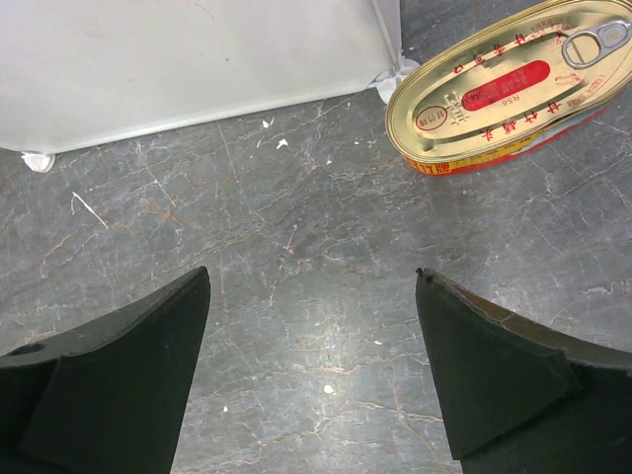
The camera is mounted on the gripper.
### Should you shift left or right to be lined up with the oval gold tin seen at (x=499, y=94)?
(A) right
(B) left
A

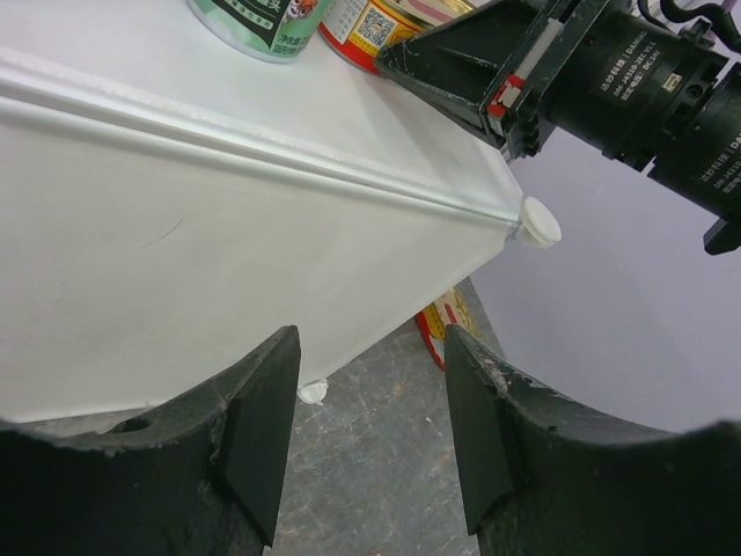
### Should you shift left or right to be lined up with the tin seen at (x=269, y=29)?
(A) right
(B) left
B

